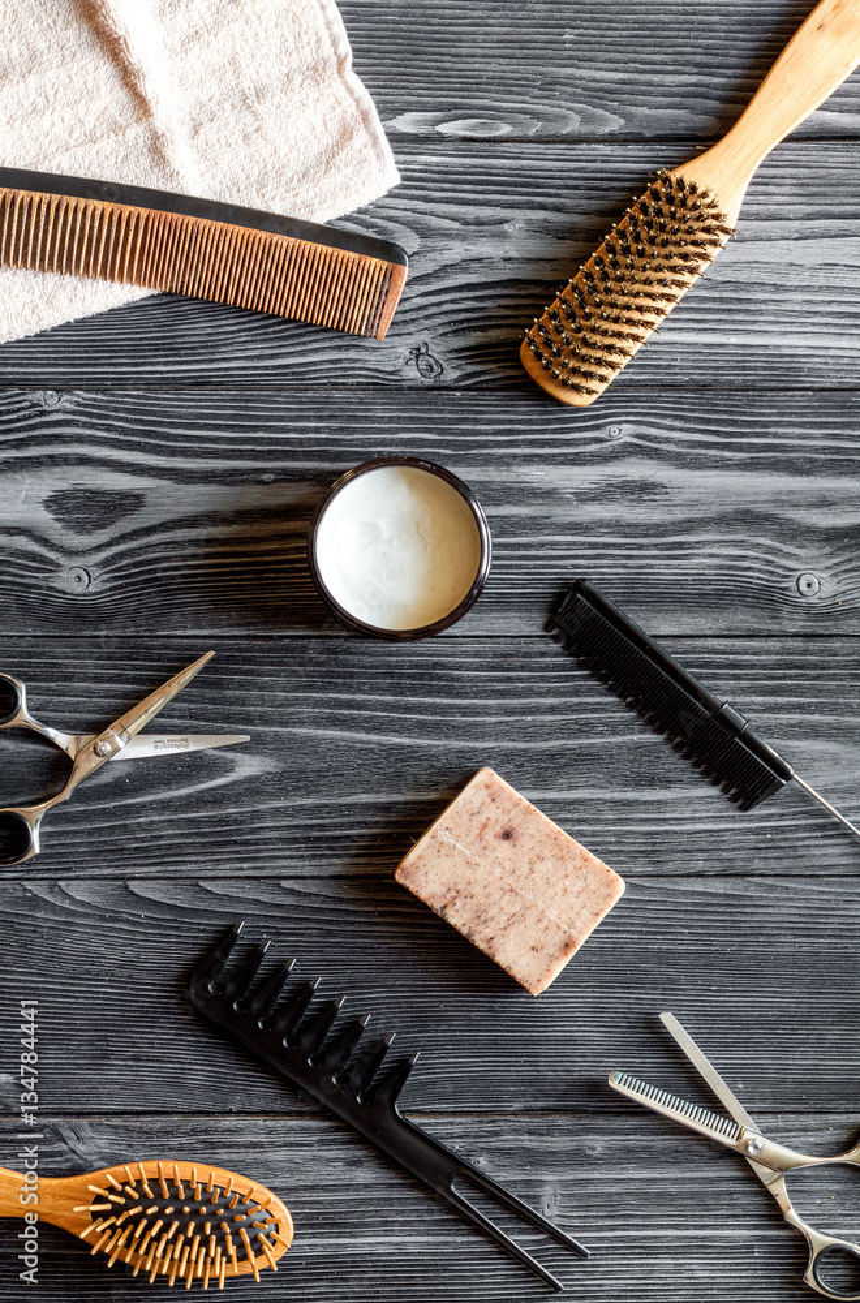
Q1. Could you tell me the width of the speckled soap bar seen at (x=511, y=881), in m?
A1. Something like 0.058 metres.

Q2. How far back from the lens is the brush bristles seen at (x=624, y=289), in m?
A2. Depth: 0.502 metres.

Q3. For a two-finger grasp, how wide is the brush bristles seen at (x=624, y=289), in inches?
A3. 1.5 inches, roughly.

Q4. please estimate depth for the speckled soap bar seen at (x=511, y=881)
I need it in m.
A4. Depth: 0.515 metres.

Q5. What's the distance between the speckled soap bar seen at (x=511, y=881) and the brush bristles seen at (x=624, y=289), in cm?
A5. My estimate is 24.0 centimetres.

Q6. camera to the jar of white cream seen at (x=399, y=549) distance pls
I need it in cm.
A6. Looks like 50.6 centimetres.

